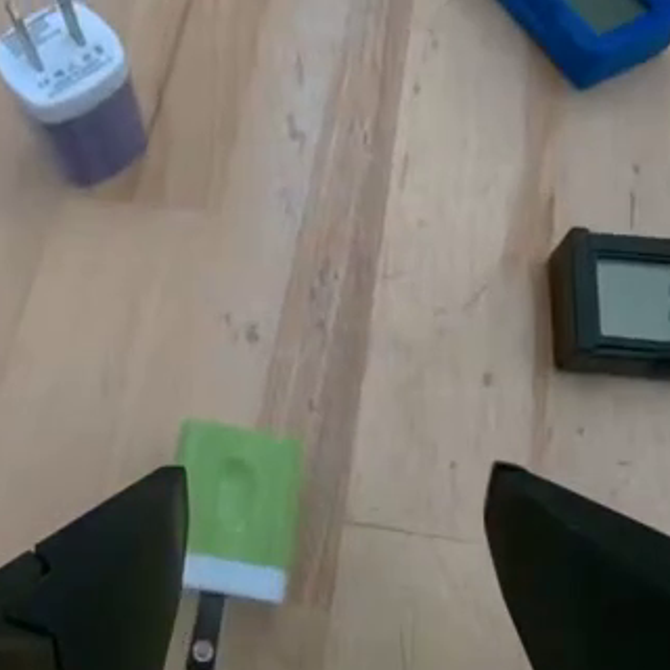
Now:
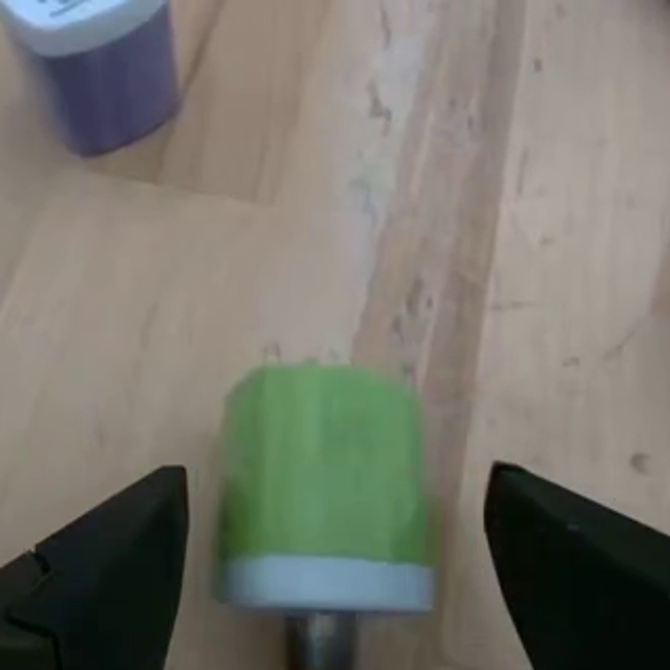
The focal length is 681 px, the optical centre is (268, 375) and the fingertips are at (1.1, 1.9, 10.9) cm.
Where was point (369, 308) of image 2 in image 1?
[291, 284]
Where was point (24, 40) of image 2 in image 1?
[29, 113]
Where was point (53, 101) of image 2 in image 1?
[52, 150]
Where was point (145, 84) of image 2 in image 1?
[119, 136]
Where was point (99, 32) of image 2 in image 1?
[84, 103]
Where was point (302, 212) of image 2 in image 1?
[241, 217]
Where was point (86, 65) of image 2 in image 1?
[76, 126]
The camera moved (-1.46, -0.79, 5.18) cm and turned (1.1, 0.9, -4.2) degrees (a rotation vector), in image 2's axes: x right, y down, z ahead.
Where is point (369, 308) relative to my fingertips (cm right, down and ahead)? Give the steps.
In image 1: (291, 284)
Lens distortion: small
Without the rotation = (291, 284) rotated by (-1.1, -0.9, 4.2) degrees = (286, 299)
Shift in x = 286 - 369 = -83 px
Pixels from centre = 286 - 268 = 18 px
Depth = (focal length * move right - pixels from centre * move ahead) / shift = (681 * (-1.46) - 18 * 5.18) / (-83) = (-994.26 - 93.24) / (-83) = -1087.5 / (-83) = 13.1 cm
Right of the camera = (x - centre x) * depth / focal length = (369 - 268) * 13.1 / 681 = 1.9 cm
Down from the camera = (y - centre y) * depth / focal length = (308 - 375) * 13.1 / 681 = -1.3 cm
From the fingertips = (right, down, depth) - fingertips = (1.9, -1.3, 13.1) - (1.1, 1.9, 10.9) = (0.8, -3.2, 2.2) cm
Between the fingers? no
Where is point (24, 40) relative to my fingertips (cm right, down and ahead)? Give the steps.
In image 1: (29, 113)
Lens distortion: small
Without the rotation = (29, 113) rotated by (-1.1, -0.9, 4.2) degrees = (38, 109)
Shift in y = 109 - 40 = 69 px
Pixels from centre = 109 - 375 = -266 px
Depth = (focal length * move down - pixels from centre * move ahead) / shift = (681 * (-0.79) - (-266) * 5.18) / 69 = (-537.99 - (-1377.88)) / 69 = 839.89 / 69 = 12.2 cm
Right of the camera = (x - centre x) * depth / focal length = (24 - 268) * 12.2 / 681 = -4.4 cm
Down from the camera = (y - centre y) * depth / focal length = (40 - 375) * 12.2 / 681 = -6.0 cm
From the fingertips = (right, down, depth) - fingertips = (-4.4, -6.0, 12.2) - (1.1, 1.9, 10.9) = (-5.5, -7.9, 1.3) cm
Between the fingers? no
